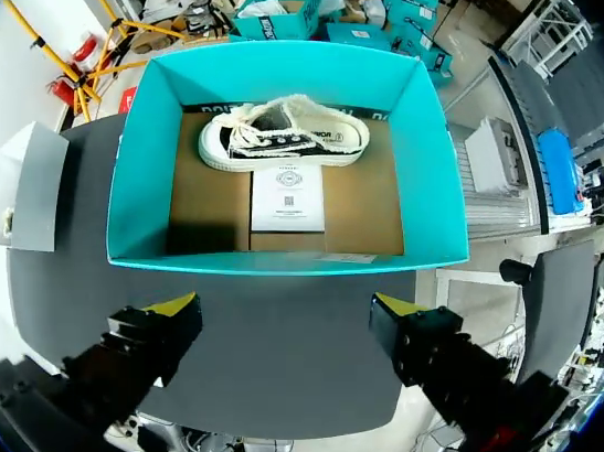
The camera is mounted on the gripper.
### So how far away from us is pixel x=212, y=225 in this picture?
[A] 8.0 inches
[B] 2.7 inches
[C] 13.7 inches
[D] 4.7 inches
C

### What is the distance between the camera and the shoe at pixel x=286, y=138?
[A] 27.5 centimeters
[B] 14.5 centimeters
A

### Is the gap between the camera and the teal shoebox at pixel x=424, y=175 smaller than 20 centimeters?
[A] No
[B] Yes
A

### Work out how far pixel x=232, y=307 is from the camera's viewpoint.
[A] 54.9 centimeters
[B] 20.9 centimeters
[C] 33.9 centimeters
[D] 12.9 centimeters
C

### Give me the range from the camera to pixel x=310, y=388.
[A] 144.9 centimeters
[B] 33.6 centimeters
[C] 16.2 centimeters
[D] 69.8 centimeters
B

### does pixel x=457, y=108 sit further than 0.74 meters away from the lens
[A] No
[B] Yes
B

